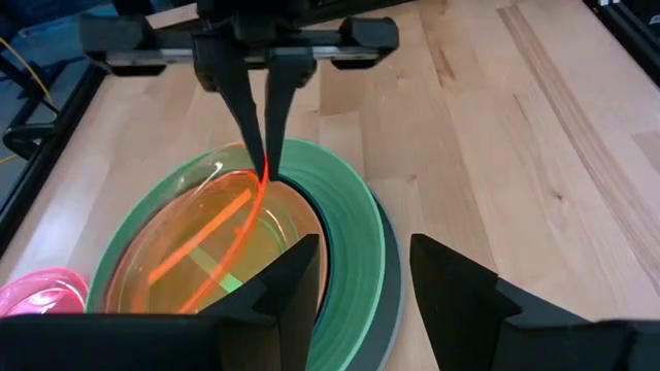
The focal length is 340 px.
is the pink plate at (x=48, y=292) on the gripper's right side
A. Yes
B. No
=> B
how far is the green plate at (x=331, y=181) off the gripper centerline, left or right? No need to be exact.
=> 12 mm left
How far ahead of your fingertips is the green plate at (x=331, y=181), counting only the way the gripper faces?
A. 62 mm
B. 109 mm
C. 335 mm
D. 191 mm
=> D
How much do I need to move up or down, in my own frame, to center the gripper on the pink plate at (x=48, y=292)?
A. 157 mm up
B. 157 mm down
=> B
